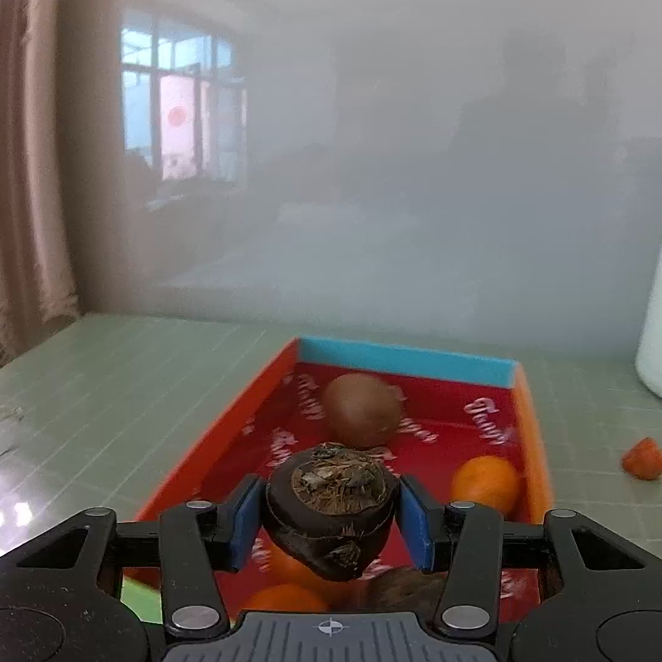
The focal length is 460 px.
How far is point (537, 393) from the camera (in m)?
0.379
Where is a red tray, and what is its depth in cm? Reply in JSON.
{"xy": [232, 435], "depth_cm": 25.0}
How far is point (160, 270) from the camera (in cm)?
56.7
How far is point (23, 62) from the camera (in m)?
0.402
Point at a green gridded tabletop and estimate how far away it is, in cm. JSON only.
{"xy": [146, 380], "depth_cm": 39.6}
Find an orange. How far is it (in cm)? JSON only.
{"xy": [484, 484], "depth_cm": 22.7}
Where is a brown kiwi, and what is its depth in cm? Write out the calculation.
Pixel: (362, 409)
Opposite edges: (321, 399), (400, 422)
Size in pixels = sqrt((400 - 321)**2 + (422 - 399)**2) = 82 px
Physical size ~ 5.5 cm
Depth = focal length * physical size / size in pixels = 460 * 5.5 / 82 = 30.9 cm
